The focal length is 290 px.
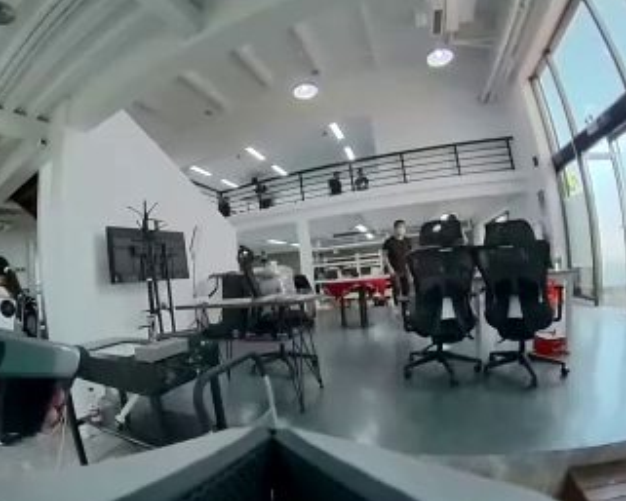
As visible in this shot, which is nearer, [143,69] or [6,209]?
[143,69]

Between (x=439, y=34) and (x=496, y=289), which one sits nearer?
(x=496, y=289)

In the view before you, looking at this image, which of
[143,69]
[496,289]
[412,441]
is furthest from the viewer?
[496,289]

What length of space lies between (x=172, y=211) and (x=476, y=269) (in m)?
4.00

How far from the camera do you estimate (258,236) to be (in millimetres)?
7651

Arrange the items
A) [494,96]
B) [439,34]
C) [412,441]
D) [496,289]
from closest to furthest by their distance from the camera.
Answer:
[412,441], [496,289], [439,34], [494,96]

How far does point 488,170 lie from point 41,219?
7.94 metres

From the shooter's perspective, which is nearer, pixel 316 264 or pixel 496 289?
pixel 496 289

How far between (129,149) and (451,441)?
449.7 cm

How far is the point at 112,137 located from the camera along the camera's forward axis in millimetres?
3072

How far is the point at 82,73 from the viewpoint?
5.562 ft

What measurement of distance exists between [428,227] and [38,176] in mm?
4346

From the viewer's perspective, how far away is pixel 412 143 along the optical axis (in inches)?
269.01

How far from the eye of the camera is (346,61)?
6.36 meters

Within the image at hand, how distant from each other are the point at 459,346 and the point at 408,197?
4516 mm

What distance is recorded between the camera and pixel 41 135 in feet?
6.62

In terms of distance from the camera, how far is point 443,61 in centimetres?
537.0

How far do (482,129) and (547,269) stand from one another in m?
6.07

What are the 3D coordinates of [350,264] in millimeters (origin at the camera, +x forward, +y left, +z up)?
(7187, -907, -326)

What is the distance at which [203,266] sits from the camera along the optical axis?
4.64m

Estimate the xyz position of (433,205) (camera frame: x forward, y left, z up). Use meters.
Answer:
(6.666, -2.778, 1.057)

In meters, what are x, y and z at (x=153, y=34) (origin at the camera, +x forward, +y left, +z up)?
(1.584, 1.002, 1.474)

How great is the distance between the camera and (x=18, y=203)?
2.91 metres
